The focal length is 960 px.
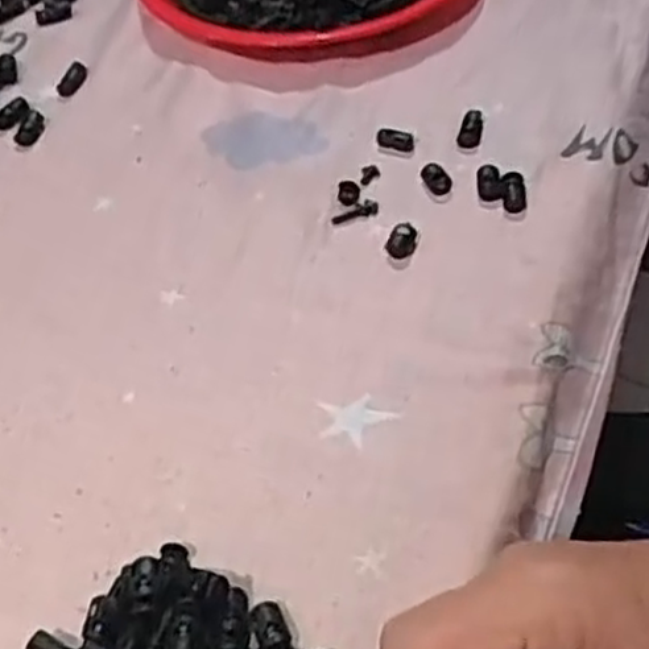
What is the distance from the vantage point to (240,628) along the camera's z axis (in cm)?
40.0

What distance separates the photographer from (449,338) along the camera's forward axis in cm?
50.8

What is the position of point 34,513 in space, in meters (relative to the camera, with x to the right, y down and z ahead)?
(-0.137, 0.090, 0.460)

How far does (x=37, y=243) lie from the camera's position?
0.59 meters

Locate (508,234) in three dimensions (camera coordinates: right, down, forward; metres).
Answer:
(0.107, -0.052, 0.557)

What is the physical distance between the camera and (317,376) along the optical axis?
19.65 inches

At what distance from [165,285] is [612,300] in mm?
253

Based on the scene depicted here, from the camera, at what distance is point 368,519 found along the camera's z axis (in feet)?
1.44

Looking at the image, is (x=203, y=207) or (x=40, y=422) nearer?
(x=40, y=422)

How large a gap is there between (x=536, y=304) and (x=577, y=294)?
2.6cm

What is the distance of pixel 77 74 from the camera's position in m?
0.69

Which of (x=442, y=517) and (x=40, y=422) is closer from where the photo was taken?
(x=442, y=517)

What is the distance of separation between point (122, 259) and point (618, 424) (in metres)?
0.33

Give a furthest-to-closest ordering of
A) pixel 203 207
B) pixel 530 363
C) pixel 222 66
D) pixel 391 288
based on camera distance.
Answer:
pixel 222 66, pixel 203 207, pixel 391 288, pixel 530 363

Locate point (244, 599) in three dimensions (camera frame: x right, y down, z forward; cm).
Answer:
(-3.4, 11.8, 41.2)

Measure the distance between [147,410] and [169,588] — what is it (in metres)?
0.11

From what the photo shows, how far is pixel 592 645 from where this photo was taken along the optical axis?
0.27 meters

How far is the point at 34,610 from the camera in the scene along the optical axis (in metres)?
0.43

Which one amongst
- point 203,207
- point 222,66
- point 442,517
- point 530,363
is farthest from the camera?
point 222,66

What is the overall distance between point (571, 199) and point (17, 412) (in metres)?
0.33

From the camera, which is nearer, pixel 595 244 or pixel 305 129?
pixel 595 244

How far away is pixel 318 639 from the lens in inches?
15.89

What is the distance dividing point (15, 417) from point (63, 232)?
139 mm
